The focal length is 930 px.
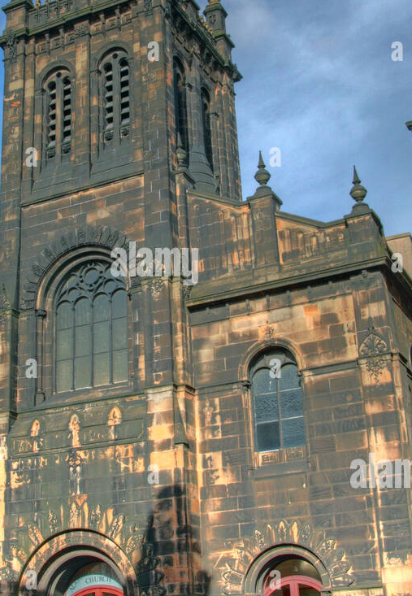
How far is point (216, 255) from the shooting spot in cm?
2633

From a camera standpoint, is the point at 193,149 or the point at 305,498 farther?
the point at 193,149

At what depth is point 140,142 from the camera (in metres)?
28.2

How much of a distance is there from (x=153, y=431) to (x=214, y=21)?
700 inches

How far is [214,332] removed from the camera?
83.2 feet

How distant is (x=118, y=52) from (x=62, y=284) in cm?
788

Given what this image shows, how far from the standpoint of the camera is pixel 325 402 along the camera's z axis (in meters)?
23.3

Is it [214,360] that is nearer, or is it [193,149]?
[214,360]

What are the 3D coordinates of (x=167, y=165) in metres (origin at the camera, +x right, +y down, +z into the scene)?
(-1.11, -3.83, 27.01)

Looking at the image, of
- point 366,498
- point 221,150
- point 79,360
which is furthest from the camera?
point 221,150

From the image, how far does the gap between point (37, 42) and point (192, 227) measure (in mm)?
9605

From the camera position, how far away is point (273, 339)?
80.2 ft

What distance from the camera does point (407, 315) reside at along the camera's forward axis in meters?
26.3

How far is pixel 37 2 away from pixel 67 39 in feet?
7.66

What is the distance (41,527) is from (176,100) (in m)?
14.1

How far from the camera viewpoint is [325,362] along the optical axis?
77.4 feet

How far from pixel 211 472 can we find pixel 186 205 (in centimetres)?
777

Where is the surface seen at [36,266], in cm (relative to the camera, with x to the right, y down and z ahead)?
(-515, -97, 2826)

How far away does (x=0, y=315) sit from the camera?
2792 centimetres

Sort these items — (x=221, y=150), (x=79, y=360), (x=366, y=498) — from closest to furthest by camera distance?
(x=366, y=498) < (x=79, y=360) < (x=221, y=150)

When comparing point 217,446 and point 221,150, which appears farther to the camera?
point 221,150

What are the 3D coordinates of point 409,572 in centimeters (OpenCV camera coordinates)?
(454, 615, 2118)

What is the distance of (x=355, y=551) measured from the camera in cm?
2189
